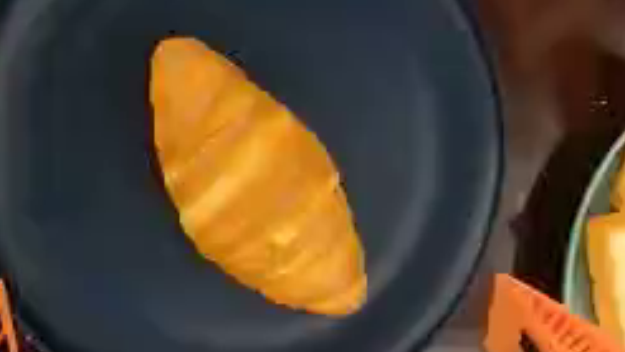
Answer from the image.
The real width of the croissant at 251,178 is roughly 6.4 cm.
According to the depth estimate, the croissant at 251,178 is 23.7 cm from the camera.
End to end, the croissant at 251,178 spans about 12.3 cm.
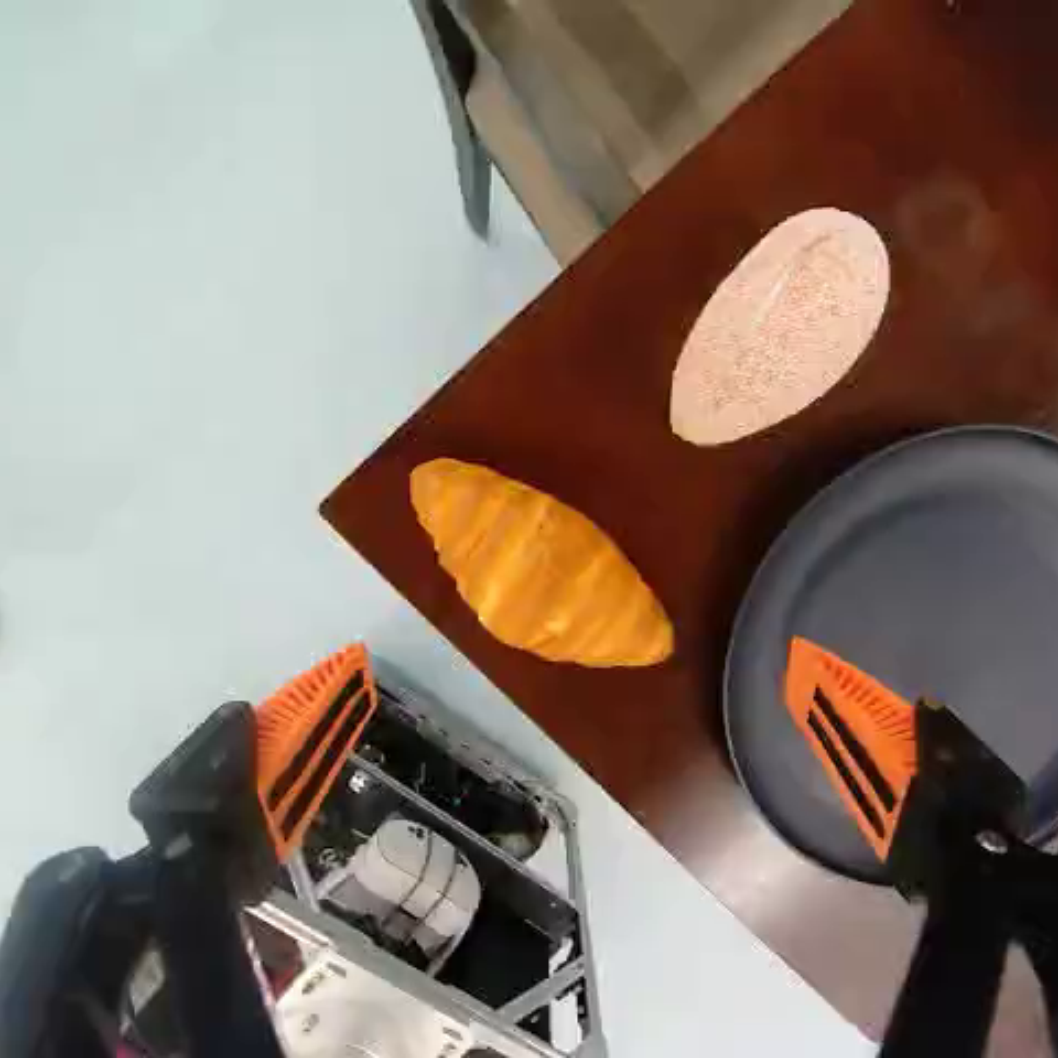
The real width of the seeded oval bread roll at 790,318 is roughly 5.8 cm.
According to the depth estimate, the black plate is 27.8 cm from the camera.
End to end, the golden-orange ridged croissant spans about 12.8 cm.
